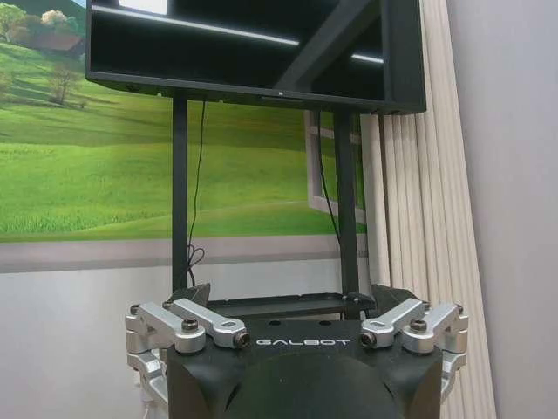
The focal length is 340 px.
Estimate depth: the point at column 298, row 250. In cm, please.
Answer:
115.5cm
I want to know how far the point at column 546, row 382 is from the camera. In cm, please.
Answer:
97.3cm
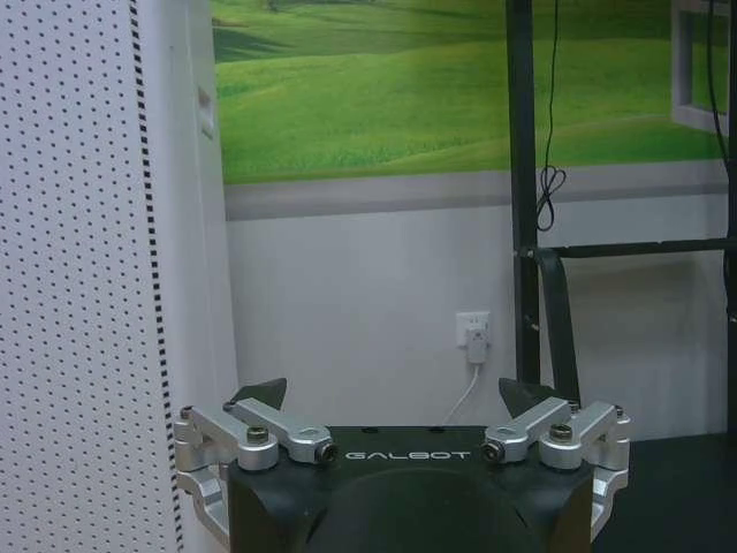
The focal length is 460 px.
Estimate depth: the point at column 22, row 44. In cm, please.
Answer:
53.4cm
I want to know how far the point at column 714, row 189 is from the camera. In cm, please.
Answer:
112.0cm
